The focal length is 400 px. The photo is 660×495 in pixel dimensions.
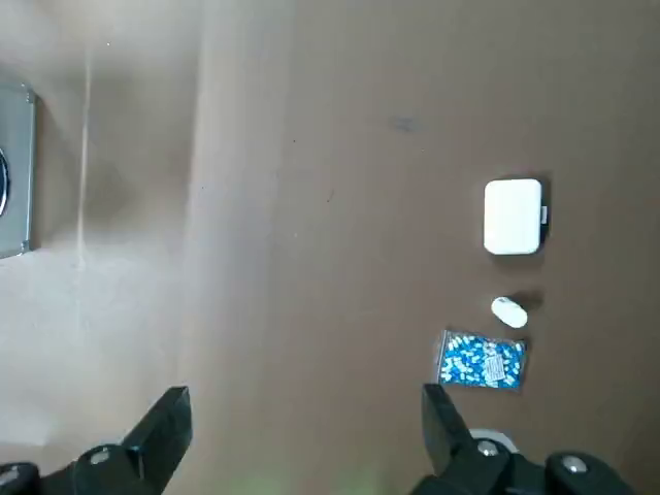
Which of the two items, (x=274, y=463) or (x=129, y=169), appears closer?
(x=129, y=169)

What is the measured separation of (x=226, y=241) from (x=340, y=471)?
43.3 cm

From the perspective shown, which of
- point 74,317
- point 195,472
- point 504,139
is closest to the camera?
point 504,139

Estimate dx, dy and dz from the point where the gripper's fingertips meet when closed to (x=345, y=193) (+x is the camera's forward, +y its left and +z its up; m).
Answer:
(0.446, -0.031, 0.139)

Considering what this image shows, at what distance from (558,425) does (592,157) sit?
437mm

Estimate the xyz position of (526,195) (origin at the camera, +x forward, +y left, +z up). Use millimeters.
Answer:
(573, -281, 78)

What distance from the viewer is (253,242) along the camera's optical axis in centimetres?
61.4

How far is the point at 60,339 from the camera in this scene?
2.105ft

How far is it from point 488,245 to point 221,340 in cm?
44.2

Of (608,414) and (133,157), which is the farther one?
(608,414)

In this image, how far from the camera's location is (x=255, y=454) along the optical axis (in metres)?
0.67

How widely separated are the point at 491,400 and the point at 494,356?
81 mm

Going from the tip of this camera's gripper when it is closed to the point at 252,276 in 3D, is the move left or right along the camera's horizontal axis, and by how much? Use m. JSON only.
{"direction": "left", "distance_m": 0.115}

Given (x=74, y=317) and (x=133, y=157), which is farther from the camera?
(x=74, y=317)

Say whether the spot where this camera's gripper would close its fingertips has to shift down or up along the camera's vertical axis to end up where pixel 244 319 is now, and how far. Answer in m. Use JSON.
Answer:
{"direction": "down", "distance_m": 0.056}

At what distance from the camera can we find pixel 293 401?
656 mm

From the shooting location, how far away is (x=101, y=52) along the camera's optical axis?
570 mm

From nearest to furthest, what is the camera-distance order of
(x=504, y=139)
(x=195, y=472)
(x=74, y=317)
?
1. (x=504, y=139)
2. (x=74, y=317)
3. (x=195, y=472)

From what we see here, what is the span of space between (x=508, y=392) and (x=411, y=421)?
166 millimetres

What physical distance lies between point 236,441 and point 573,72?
778 millimetres

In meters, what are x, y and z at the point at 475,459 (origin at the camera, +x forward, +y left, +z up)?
(0.093, -0.034, -0.049)

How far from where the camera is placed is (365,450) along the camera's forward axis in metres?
0.67

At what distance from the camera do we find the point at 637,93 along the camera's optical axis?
0.58 metres

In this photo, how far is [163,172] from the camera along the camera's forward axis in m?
0.60

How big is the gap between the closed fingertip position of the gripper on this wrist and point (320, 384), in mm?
522

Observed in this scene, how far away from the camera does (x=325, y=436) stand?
2.184 feet

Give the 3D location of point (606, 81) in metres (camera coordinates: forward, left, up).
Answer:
(0.574, -0.400, 0.243)
